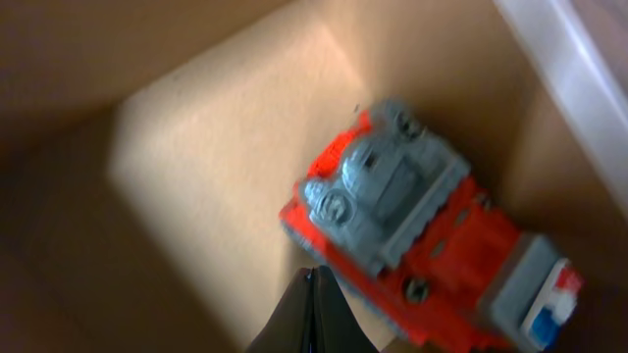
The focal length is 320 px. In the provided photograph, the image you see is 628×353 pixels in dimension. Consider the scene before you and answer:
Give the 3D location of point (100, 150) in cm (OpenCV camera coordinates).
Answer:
(-9.5, -1.1, 14.3)

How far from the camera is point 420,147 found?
0.371ft

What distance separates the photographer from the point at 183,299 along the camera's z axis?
149 mm

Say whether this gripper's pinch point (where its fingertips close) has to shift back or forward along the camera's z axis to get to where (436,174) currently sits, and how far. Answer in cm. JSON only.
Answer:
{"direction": "forward", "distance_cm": 1.7}

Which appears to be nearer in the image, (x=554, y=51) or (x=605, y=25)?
(x=554, y=51)

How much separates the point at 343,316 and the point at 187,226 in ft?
0.347

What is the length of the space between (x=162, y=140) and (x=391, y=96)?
0.114 metres

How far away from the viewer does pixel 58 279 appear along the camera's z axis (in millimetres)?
137

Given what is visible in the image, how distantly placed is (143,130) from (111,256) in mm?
59

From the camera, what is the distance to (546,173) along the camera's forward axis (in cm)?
11.1

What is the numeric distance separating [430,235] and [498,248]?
2.2cm

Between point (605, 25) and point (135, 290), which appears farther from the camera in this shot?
point (605, 25)

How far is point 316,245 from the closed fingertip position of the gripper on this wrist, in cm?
2.5

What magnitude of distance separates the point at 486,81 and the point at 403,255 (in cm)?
6.6

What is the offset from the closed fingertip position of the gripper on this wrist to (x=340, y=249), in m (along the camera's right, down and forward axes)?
(0.011, -0.008, 0.020)

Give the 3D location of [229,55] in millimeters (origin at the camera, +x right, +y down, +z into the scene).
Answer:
(-41, -60, 159)

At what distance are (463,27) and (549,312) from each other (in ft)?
0.299

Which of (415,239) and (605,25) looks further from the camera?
(605,25)

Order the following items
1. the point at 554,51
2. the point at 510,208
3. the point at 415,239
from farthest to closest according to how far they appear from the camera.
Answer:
the point at 510,208 → the point at 415,239 → the point at 554,51

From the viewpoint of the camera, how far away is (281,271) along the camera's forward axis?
0.524 feet

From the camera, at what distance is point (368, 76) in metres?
0.167

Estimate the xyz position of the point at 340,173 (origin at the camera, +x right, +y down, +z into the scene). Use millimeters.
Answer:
(10, -1, 106)

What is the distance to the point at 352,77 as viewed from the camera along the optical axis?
17.4cm

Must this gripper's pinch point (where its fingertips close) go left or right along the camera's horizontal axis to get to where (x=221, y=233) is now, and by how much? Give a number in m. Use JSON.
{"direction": "left", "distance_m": 0.043}

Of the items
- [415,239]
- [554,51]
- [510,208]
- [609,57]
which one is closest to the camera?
[554,51]

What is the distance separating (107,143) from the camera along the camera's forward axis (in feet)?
0.471

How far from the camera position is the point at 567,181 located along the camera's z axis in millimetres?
106
